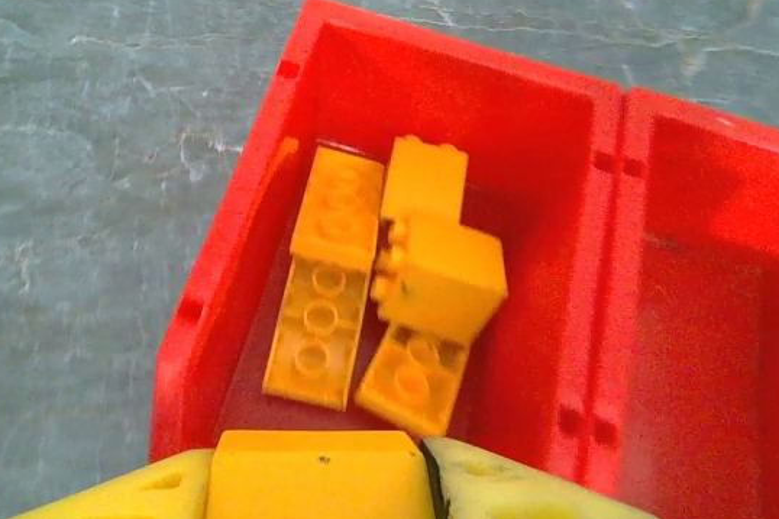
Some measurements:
how wide the yellow brick at (424,180) is? Roughly is fine.

3 centimeters

How far away does the yellow brick at (424,180) sit from the point where this was shot? Roughly is fine.

23 centimeters

